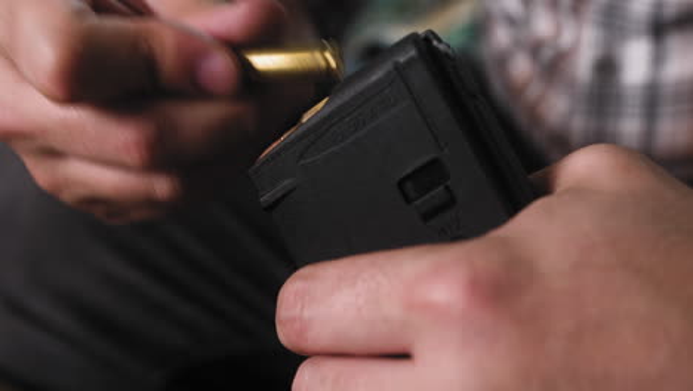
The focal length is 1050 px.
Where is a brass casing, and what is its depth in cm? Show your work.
Position in the image: (295, 64)
Opposite edges: (242, 59), (342, 64)
Apparent size = sqrt((342 - 242)^2 + (64 - 59)^2) = 100 px
True size ≈ 2.8 cm
Depth = focal length * true size / apparent size = 1050 * 2.8 / 100 = 29.4 cm
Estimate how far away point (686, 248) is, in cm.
25.6
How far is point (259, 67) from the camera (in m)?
0.29
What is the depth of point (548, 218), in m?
0.25
